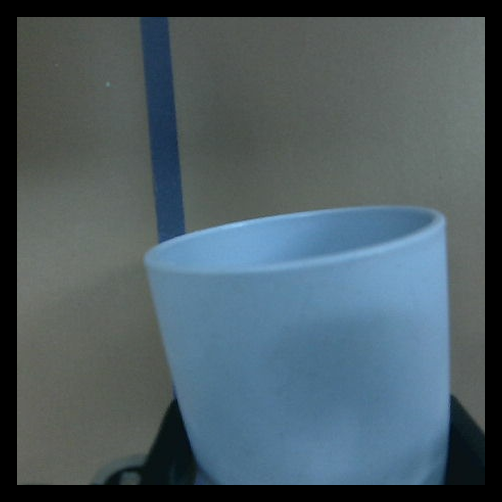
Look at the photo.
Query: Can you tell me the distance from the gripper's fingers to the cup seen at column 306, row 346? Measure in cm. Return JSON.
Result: {"answer_cm": 5.7}
